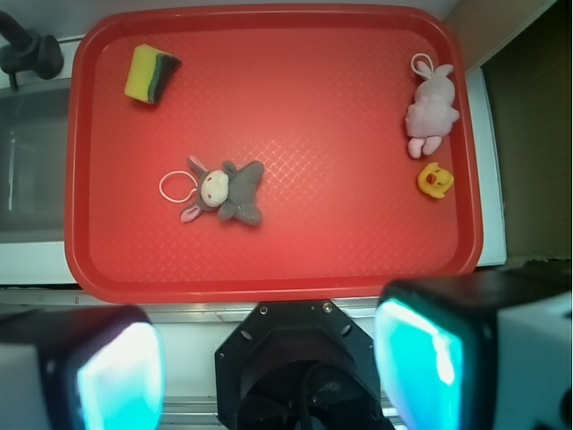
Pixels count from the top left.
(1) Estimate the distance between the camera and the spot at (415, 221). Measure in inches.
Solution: Approximately 12.1 inches.
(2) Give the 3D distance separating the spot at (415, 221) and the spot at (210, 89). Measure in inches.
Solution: Roughly 10.3 inches in a straight line.
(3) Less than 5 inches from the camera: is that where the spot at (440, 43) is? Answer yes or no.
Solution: no
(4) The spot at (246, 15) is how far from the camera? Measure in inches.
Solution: Close to 12.1 inches.
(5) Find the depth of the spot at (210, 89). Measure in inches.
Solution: Looks like 12.4 inches.
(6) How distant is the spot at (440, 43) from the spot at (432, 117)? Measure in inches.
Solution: Around 3.8 inches, point to point.
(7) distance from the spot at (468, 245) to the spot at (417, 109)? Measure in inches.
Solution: About 5.9 inches apart.
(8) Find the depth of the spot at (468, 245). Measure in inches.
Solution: Estimated at 11.6 inches.
